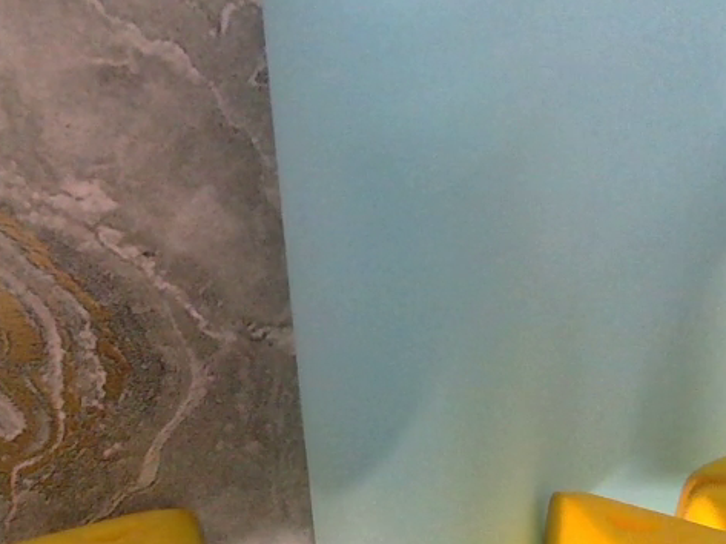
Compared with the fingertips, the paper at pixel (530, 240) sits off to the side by 2.5 cm right.
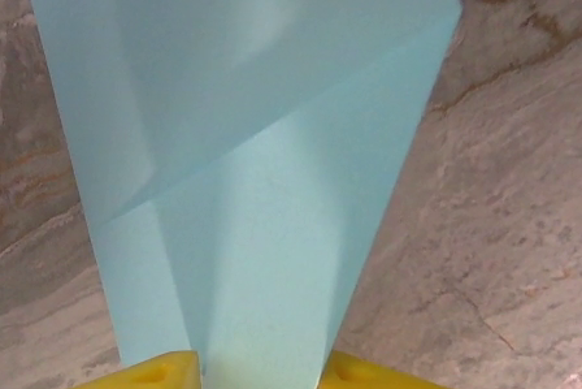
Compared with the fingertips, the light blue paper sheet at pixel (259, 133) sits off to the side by 0.2 cm right.
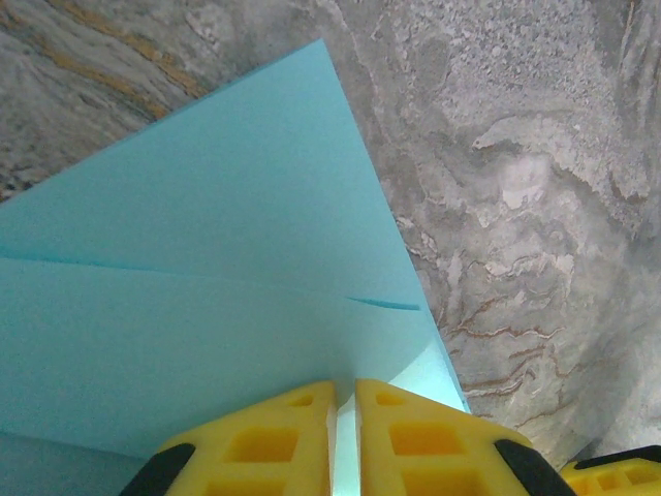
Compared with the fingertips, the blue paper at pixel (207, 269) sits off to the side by 2.4 cm left.
